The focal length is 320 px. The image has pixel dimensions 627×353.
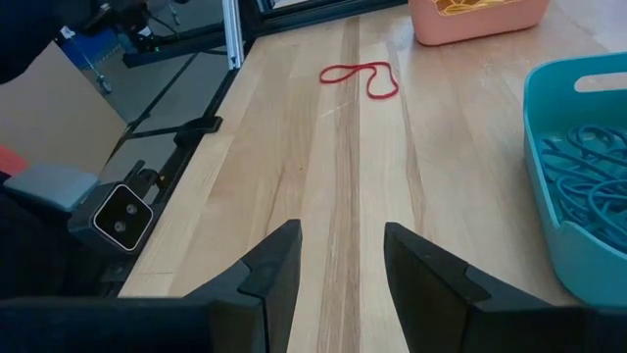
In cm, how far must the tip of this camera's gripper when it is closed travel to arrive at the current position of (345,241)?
11.8

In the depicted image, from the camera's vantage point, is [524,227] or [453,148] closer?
[524,227]

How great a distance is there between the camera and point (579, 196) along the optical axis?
0.613ft

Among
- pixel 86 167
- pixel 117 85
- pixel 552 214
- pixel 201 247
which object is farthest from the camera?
pixel 117 85

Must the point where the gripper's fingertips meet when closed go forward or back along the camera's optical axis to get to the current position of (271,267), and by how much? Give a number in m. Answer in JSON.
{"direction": "back", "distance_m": 0.039}

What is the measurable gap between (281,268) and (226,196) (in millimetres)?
229

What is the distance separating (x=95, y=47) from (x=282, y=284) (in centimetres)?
371.8

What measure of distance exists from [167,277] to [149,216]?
0.062 meters

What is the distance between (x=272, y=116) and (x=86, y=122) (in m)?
2.218

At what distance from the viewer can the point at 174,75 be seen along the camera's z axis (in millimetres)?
2866

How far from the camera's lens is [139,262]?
0.259 m

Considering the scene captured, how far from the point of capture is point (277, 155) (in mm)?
311

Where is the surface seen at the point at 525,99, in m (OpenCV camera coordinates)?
(0.136, -0.051, 0.202)

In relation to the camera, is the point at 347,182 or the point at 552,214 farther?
the point at 347,182

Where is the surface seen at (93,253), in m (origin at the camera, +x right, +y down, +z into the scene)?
(-0.178, 0.060, 0.254)

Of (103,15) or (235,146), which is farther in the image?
(103,15)

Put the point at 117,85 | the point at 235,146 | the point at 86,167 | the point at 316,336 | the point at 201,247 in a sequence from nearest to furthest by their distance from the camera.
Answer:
the point at 316,336 < the point at 201,247 < the point at 235,146 < the point at 86,167 < the point at 117,85

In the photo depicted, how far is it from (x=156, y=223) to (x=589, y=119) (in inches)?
13.68

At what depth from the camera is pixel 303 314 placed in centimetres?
19.5

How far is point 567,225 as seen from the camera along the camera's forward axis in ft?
0.450

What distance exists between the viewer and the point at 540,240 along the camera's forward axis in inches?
7.42

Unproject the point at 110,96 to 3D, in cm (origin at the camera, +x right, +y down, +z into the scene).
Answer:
(-185.9, -75.7, 287.5)

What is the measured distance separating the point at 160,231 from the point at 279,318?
0.244 metres

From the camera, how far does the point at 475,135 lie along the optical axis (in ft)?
0.859

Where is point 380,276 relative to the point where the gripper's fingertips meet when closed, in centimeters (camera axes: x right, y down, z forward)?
(3.1, 4.2, 9.0)

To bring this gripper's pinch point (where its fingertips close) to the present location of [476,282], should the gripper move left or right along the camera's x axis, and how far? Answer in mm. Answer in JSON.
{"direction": "right", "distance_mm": 23}

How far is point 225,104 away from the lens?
0.413 metres
